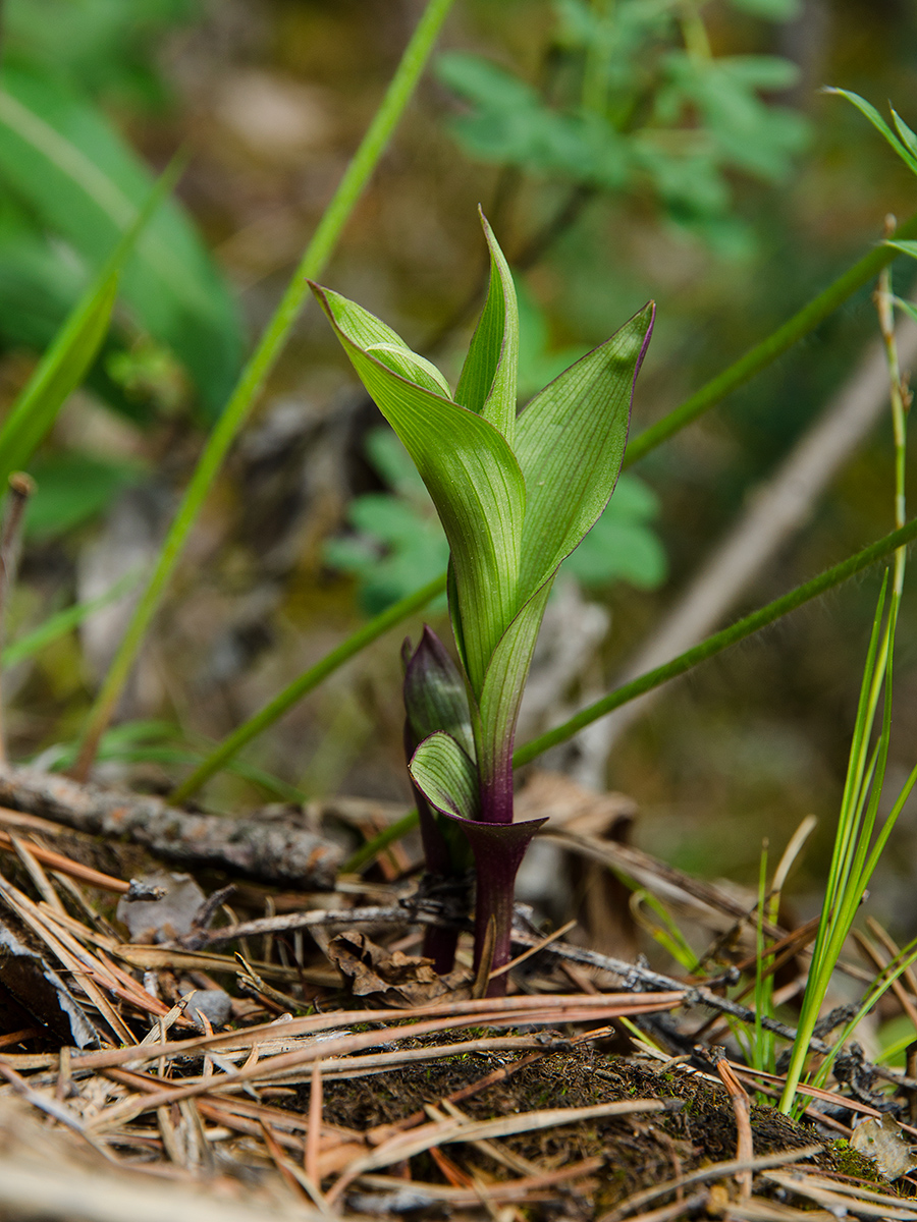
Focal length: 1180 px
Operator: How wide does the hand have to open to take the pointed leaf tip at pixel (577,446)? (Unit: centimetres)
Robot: 1.6 cm.
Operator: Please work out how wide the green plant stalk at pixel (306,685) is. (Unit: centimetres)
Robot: 0.4 cm.
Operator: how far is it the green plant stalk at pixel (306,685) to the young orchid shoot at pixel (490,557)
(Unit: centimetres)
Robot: 7.1 cm.
